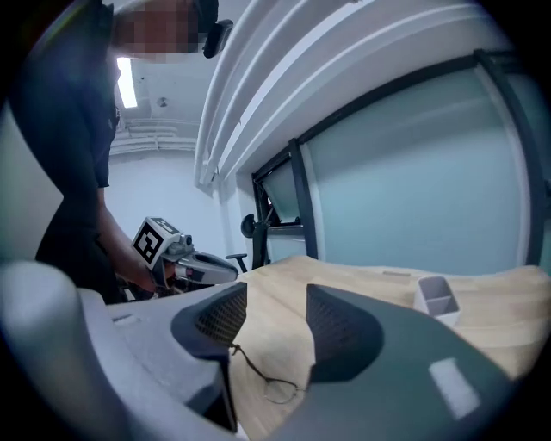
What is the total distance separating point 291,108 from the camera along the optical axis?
81.0 centimetres

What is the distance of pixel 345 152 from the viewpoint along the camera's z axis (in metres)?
0.909

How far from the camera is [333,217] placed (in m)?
1.105

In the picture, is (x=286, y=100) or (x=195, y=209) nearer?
(x=286, y=100)

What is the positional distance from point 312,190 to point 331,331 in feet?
4.160

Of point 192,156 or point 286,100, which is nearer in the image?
point 286,100

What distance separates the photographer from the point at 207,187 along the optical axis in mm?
2546

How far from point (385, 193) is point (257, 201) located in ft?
5.584

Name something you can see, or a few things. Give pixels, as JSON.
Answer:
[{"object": "small grey tray", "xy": [435, 296]}]

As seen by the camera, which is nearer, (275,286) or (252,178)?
(275,286)

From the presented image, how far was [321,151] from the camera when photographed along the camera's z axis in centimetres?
108.6

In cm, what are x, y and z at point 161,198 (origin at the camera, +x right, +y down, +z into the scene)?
(-218.6, -39.8, 199.9)

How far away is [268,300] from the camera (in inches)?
18.26

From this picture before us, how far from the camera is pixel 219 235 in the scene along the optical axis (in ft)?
8.397

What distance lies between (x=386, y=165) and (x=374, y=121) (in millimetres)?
336

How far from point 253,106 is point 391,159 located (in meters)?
1.208

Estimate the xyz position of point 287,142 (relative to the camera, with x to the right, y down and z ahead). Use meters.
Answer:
(0.129, -0.816, 1.260)

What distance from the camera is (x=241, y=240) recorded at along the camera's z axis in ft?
6.639
